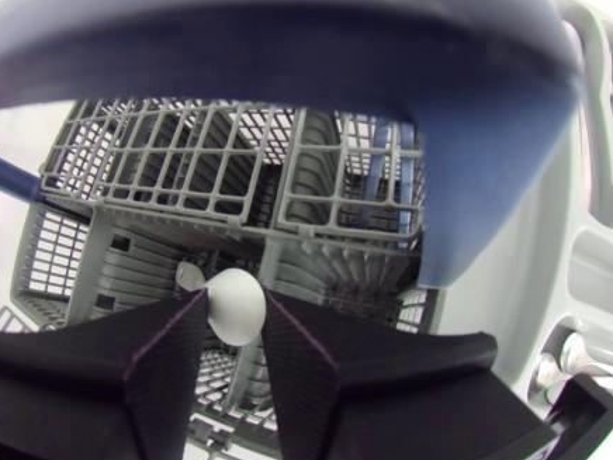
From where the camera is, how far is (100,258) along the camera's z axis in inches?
5.71

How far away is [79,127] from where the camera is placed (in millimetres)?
153

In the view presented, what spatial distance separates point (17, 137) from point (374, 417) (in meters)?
0.68

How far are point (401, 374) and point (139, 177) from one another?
0.419 ft

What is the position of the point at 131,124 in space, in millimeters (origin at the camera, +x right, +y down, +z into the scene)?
(-89, -55, 141)

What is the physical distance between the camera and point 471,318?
18.8 cm

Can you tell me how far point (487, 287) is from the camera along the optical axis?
190 mm

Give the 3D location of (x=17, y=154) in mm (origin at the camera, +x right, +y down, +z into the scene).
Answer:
(-500, -132, 380)

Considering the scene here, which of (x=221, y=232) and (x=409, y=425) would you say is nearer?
(x=409, y=425)

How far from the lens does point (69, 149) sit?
0.15 metres

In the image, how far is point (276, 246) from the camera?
0.12 meters

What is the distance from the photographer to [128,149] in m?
0.13

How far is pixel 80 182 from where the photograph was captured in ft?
0.46

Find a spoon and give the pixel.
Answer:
(574, 358)

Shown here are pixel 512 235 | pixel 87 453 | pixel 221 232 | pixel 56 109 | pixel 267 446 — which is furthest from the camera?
pixel 56 109

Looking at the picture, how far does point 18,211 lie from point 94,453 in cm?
50.3

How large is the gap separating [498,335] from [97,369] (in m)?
0.22

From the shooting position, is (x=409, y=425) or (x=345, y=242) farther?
(x=345, y=242)
